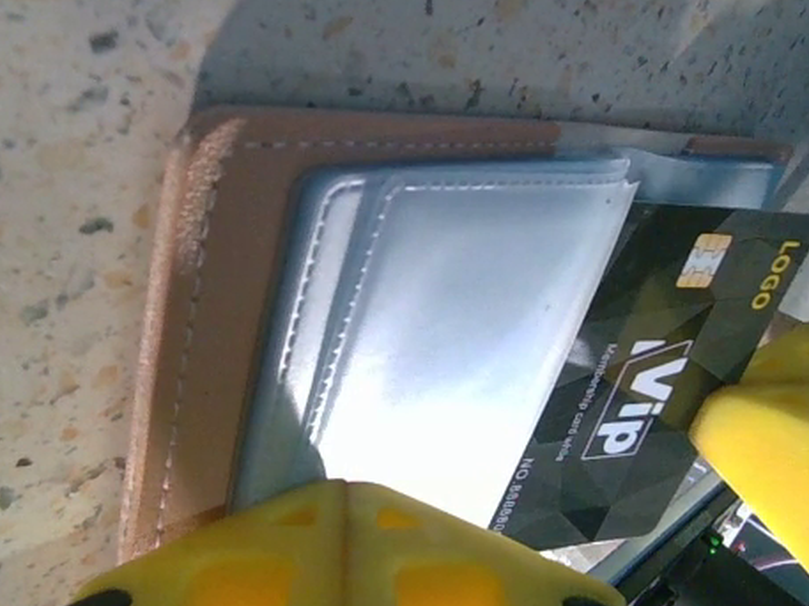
Estimate the gripper-frame move that brings the fingertips to the black card located at (698,277). Roughly is fine. Answer: 7cm right, then 1cm up, then 5cm forward
